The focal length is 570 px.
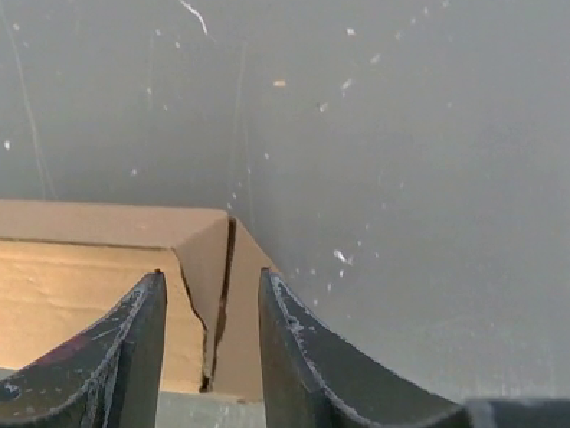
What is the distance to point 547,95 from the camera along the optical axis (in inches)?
15.01

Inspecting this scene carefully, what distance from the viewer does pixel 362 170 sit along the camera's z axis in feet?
1.259

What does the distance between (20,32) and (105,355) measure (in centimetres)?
44.8

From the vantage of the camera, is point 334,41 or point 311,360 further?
point 334,41

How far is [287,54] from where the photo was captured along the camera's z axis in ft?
1.356

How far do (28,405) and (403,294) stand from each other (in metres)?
0.313

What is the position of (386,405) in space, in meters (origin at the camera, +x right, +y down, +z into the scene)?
(0.012, 0.024, 0.071)

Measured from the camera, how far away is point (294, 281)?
37.0 cm

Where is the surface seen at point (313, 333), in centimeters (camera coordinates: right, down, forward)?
(0.5, 2.2, 10.3)

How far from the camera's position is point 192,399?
359 mm

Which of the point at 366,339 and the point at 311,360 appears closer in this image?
the point at 311,360

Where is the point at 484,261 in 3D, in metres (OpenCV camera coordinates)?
(0.121, 0.029, 0.359)

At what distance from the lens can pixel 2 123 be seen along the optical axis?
431mm

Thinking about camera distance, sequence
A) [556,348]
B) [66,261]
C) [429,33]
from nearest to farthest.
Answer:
[66,261] → [556,348] → [429,33]

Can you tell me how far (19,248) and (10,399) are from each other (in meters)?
0.134

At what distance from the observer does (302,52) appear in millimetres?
412

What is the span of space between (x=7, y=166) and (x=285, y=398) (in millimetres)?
398

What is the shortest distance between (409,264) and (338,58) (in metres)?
0.154

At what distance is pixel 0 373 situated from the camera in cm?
37.8

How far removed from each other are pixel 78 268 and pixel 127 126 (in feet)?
0.817

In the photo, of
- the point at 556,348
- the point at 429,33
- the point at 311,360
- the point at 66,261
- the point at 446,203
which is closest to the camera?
the point at 311,360

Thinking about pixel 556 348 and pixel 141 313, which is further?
pixel 556 348

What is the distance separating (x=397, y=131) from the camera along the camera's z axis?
1.271 feet
